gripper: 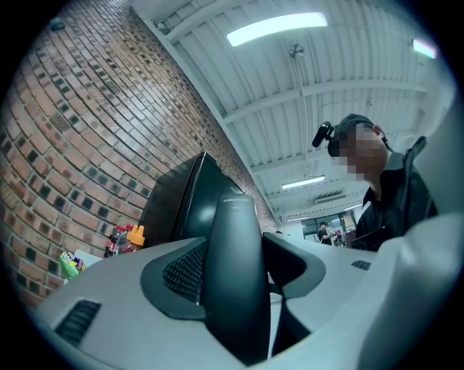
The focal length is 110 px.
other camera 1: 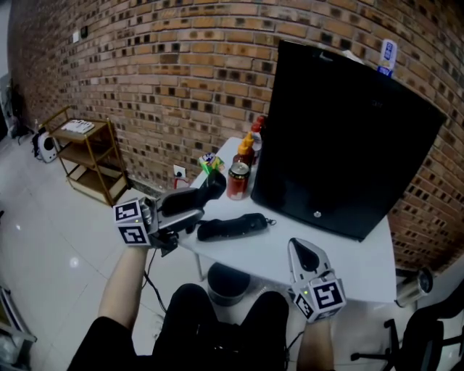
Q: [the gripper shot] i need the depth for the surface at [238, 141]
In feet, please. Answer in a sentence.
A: The distance between the lens and the surface at [238, 141] is 7.3 feet.
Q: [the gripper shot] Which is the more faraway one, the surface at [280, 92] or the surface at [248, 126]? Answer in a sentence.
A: Checking the surface at [280, 92] against the surface at [248, 126], the farther from the camera turns out to be the surface at [248, 126].
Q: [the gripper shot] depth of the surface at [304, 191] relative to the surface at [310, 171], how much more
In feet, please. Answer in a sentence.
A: The additional distance from the camera to the surface at [304, 191], beyond the surface at [310, 171], is 2.1 feet.
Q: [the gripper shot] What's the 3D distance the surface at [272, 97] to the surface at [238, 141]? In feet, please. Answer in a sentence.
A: distance from the surface at [272, 97] to the surface at [238, 141] is roughly 3.5 feet
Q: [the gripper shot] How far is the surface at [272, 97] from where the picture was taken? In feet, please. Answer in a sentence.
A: The surface at [272, 97] is at a depth of 4.5 feet.
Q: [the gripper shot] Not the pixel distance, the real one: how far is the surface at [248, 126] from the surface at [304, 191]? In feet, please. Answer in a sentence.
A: The segment joining the surface at [248, 126] and the surface at [304, 191] has a length of 9.6 feet.
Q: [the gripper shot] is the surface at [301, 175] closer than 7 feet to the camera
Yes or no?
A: No
